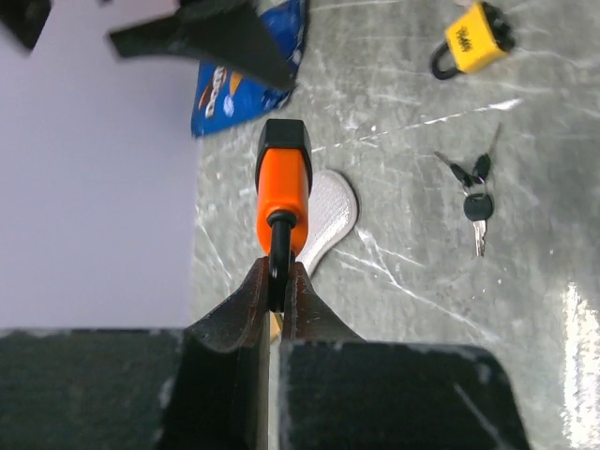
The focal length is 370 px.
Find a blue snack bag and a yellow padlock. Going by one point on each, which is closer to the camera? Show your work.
Blue snack bag: at (230, 98), depth ~ 59.0 cm
Yellow padlock: at (480, 37), depth ~ 29.9 cm
Depths: 29.9 < 59.0
Answer: yellow padlock
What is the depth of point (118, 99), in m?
0.661
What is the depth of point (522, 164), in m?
0.294
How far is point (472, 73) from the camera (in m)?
0.332
